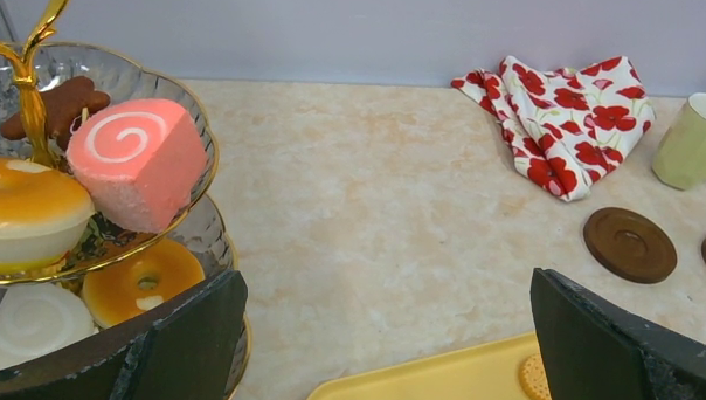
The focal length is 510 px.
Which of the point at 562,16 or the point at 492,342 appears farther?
the point at 562,16

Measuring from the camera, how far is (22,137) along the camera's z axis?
258mm

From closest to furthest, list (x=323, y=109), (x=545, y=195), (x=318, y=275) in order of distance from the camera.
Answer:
(x=318, y=275)
(x=545, y=195)
(x=323, y=109)

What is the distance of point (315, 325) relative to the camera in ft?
1.522

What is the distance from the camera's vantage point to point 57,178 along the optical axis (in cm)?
22.1

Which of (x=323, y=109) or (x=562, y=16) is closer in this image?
(x=323, y=109)

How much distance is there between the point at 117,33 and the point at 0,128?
49.3cm

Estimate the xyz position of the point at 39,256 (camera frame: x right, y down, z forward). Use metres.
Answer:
(-0.120, 0.022, 0.199)

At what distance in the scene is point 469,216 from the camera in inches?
23.12

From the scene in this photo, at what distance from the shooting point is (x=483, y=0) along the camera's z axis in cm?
71.8

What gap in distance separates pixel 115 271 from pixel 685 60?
36.67 inches

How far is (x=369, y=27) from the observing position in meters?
0.728

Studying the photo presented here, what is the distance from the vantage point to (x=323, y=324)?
0.466 meters

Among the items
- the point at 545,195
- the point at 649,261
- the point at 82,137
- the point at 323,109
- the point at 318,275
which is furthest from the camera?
the point at 323,109

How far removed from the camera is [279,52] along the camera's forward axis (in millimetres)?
739

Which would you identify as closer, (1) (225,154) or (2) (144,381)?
(2) (144,381)

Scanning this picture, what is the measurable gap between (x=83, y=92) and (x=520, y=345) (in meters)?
0.407

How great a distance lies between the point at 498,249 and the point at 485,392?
0.175 meters

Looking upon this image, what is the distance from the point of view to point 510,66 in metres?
0.771

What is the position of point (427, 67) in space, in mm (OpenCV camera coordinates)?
(117, -206, 787)

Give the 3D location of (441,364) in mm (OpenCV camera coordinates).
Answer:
(80, 148, 445)

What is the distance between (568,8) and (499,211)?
0.364m

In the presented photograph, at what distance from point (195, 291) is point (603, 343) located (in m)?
0.091
